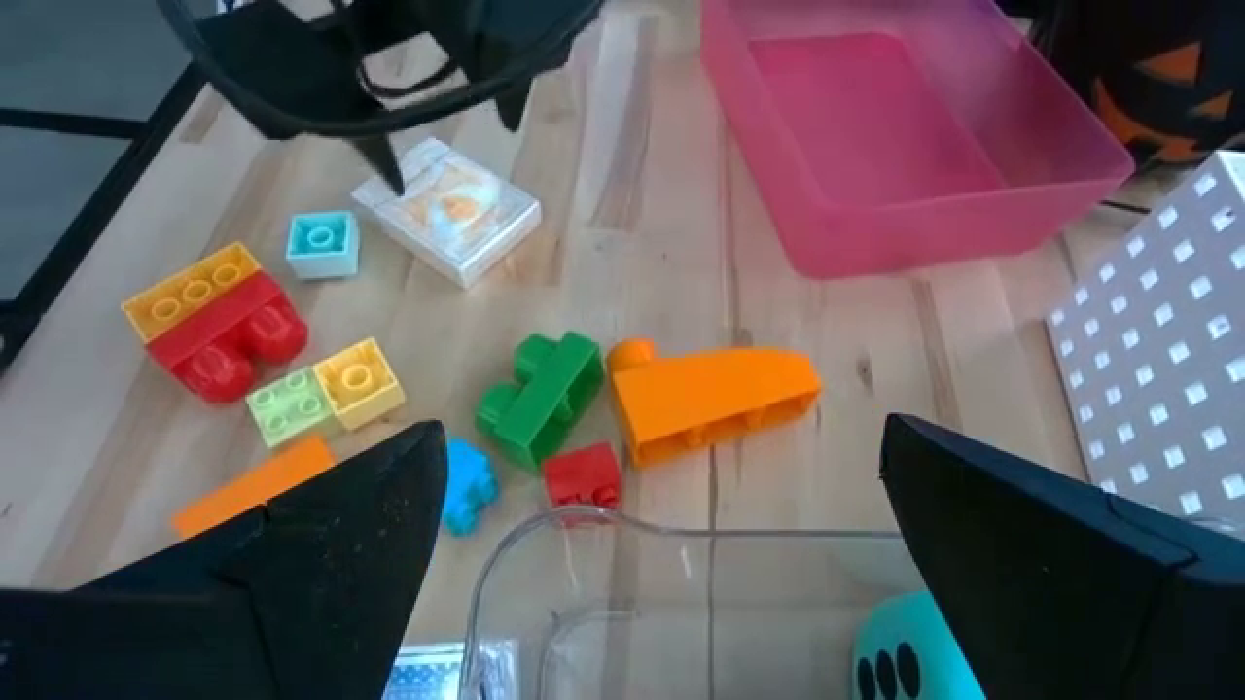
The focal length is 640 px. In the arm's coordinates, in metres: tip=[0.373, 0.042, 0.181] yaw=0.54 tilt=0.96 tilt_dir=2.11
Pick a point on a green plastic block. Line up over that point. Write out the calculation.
Green plastic block: pixel (530, 411)
Going straight down, the gripper lands at: (649, 645)
Gap right in the image ~ -0.052 m
Gap up in the image ~ 0.092 m
Image right, in the arm's axes = (cos(yaw), sin(yaw)) = (cos(0.54), sin(0.54)) = (0.858, 0.514)
Image up, in the arm's axes = (-sin(yaw), cos(yaw)) = (-0.514, 0.858)
Move = gap right * image right + gap up * image up = -0.052 * (0.858, 0.514) + 0.092 * (-0.514, 0.858) = (-0.092, 0.052) m
Target = tip + move = (0.373, 0.042) + (-0.092, 0.052) = (0.281, 0.094) m
Distance to move = sqrt((-0.092)**2 + 0.052**2) = 0.106 m
Already lined up (within 0.02 m)? 0.106 >= 0.02, so no
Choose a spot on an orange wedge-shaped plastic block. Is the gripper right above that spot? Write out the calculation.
Orange wedge-shaped plastic block: pixel (697, 399)
Going straight down, the gripper lands at: (649, 645)
Gap right in the image ~ 0.024 m
Gap up in the image ~ 0.100 m
Image right, in the arm's axes = (cos(yaw), sin(yaw)) = (cos(0.54), sin(0.54)) = (0.858, 0.514)
Image up, in the arm's axes = (-sin(yaw), cos(yaw)) = (-0.514, 0.858)
Move = gap right * image right + gap up * image up = 0.024 * (0.858, 0.514) + 0.100 * (-0.514, 0.858) = (-0.031, 0.098) m
Target = tip + move = (0.373, 0.042) + (-0.031, 0.098) = (0.342, 0.140) m
Distance to move = sqrt((-0.031)**2 + 0.098**2) = 0.103 m
Lined up (within 0.02 m)? 0.103 >= 0.02, so no
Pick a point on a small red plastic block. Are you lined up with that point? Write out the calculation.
Small red plastic block: pixel (244, 329)
Going straight down, the gripper lands at: (649, 645)
Gap right in the image ~ -0.198 m
Gap up in the image ~ 0.138 m
Image right, in the arm's axes = (cos(yaw), sin(yaw)) = (cos(0.54), sin(0.54)) = (0.858, 0.514)
Image up, in the arm's axes = (-sin(yaw), cos(yaw)) = (-0.514, 0.858)
Move = gap right * image right + gap up * image up = -0.198 * (0.858, 0.514) + 0.138 * (-0.514, 0.858) = (-0.241, 0.017) m
Target = tip + move = (0.373, 0.042) + (-0.241, 0.017) = (0.132, 0.059) m
Distance to move = sqrt((-0.241)**2 + 0.017**2) = 0.242 m
Lined up (within 0.02 m)? 0.242 >= 0.02, so no
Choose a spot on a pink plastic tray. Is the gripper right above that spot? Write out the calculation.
Pink plastic tray: pixel (930, 154)
Going straight down, the gripper lands at: (649, 645)
Gap right in the image ~ 0.203 m
Gap up in the image ~ 0.310 m
Image right, in the arm's axes = (cos(yaw), sin(yaw)) = (cos(0.54), sin(0.54)) = (0.858, 0.514)
Image up, in the arm's axes = (-sin(yaw), cos(yaw)) = (-0.514, 0.858)
Move = gap right * image right + gap up * image up = 0.203 * (0.858, 0.514) + 0.310 * (-0.514, 0.858) = (0.015, 0.370) m
Target = tip + move = (0.373, 0.042) + (0.015, 0.370) = (0.388, 0.412) m
Distance to move = sqrt(0.015**2 + 0.370**2) = 0.370 m
Lined up (within 0.02 m)? 0.370 >= 0.02, so no
